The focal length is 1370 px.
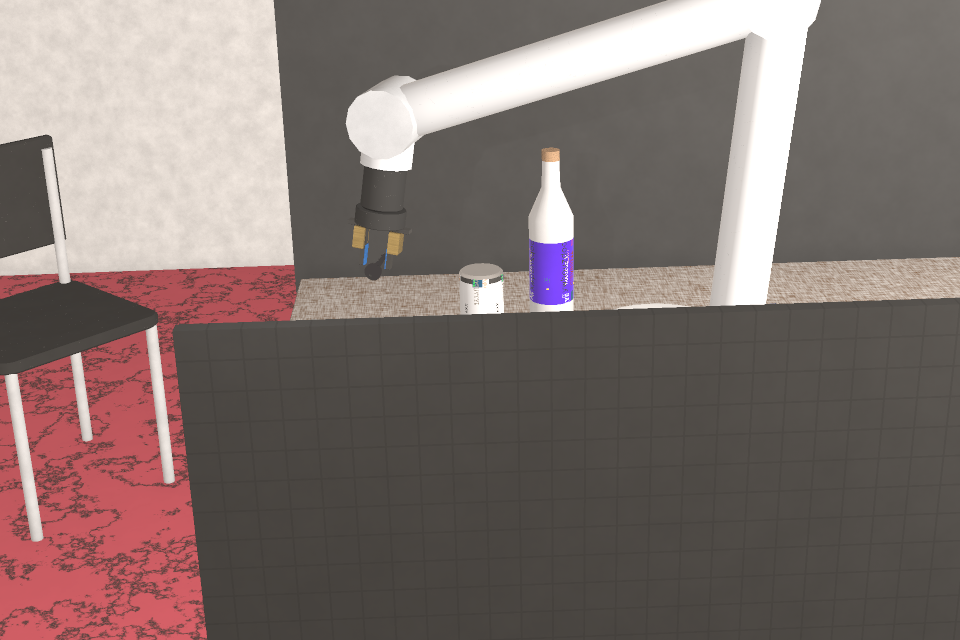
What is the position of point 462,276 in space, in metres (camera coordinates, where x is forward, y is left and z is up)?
(2.278, 0.029, 0.072)

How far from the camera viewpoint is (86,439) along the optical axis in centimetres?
375.0

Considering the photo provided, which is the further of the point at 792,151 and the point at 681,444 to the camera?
the point at 792,151

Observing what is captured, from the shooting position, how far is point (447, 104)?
187.3 cm

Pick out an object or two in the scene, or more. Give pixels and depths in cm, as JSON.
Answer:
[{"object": "can", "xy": [481, 289], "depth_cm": 226.8}]

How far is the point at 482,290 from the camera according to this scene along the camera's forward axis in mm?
2269

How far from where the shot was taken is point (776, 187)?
5.896ft

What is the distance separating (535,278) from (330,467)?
89.4 centimetres

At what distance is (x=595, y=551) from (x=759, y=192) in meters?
0.546

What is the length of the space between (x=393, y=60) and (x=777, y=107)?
91.2 cm

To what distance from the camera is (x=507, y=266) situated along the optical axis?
261.0 centimetres

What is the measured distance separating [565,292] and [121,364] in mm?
2309

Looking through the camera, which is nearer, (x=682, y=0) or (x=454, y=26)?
(x=682, y=0)

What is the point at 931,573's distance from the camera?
5.169ft

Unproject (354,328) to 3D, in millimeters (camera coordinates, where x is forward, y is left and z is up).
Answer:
(1443, 132, -9)

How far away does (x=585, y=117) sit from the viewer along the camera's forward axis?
2510 mm

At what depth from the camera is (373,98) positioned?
1.884 metres

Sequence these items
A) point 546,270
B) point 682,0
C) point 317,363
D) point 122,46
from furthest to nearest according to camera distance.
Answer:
point 122,46
point 546,270
point 682,0
point 317,363
